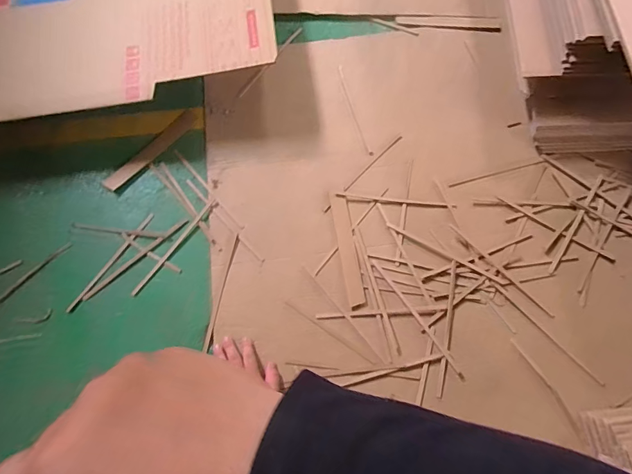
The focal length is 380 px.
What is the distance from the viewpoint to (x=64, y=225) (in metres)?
0.767

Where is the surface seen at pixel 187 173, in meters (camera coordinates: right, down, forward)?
(-0.269, -0.134, 0.794)

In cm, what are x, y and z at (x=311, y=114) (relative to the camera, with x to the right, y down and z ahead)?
(-0.9, -26.7, 81.9)

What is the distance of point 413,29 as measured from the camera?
899 millimetres

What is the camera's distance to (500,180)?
762 mm

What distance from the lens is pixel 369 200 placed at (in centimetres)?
76.0

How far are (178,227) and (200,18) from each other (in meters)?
0.426

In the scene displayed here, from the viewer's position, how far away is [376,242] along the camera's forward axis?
0.731 metres

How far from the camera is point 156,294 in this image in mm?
718

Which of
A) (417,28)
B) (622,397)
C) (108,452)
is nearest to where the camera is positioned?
(108,452)

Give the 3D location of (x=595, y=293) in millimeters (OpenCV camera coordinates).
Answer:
(505, 101, 682)

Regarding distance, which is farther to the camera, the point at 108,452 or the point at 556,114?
the point at 556,114

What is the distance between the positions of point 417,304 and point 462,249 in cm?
14.0

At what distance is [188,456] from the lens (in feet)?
0.436

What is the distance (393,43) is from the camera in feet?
2.907

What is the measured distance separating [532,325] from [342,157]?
0.476 m

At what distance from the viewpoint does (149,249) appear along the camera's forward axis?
29.28 inches

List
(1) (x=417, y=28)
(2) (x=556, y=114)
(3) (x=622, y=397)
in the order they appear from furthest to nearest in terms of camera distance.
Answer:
(1) (x=417, y=28), (2) (x=556, y=114), (3) (x=622, y=397)

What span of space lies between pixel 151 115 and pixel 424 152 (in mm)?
610

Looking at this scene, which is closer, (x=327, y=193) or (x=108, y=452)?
(x=108, y=452)

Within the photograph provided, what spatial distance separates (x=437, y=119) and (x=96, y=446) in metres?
0.827

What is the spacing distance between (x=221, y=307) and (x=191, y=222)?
184 mm

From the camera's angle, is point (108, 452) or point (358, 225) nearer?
point (108, 452)
